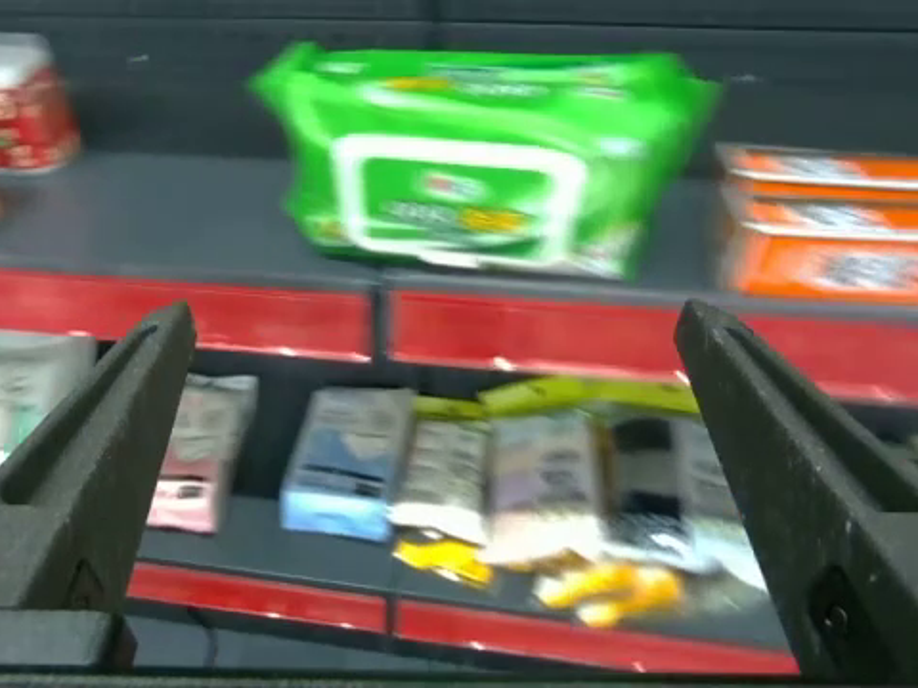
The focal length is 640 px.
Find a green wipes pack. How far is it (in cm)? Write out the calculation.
Pixel: (490, 161)
Opposite edges: (295, 156), (677, 166)
Span in pixels = √((677 - 295)² + (166 - 156)²) = 382 px
True span ≈ 18.5 cm
Distance = focal length × true span / span in pixels = 640 × 18.5 / 382 = 31.0 cm
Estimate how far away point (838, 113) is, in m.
0.488
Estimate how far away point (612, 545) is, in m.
0.594
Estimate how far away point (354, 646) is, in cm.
92.3
